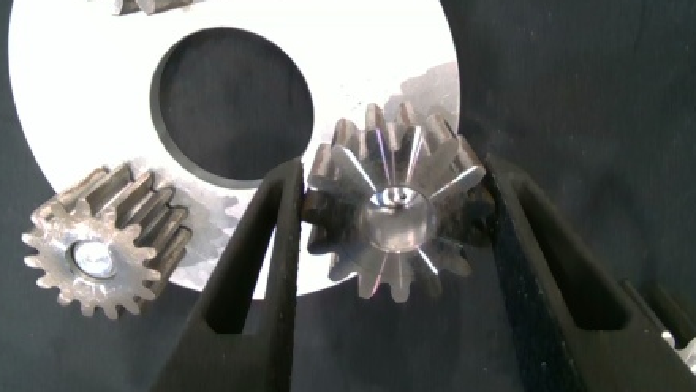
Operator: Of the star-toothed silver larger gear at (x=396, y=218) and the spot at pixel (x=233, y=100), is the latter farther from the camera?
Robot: yes
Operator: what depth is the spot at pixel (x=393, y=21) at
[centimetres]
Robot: ~14.4 cm
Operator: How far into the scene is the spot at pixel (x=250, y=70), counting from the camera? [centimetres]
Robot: ~15.6 cm
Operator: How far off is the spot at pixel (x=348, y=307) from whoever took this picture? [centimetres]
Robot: ~19.3 cm
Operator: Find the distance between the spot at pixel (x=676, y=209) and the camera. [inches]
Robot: ~6.6 in
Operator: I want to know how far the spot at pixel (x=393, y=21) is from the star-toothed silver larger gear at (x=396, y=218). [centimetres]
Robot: ~6.5 cm
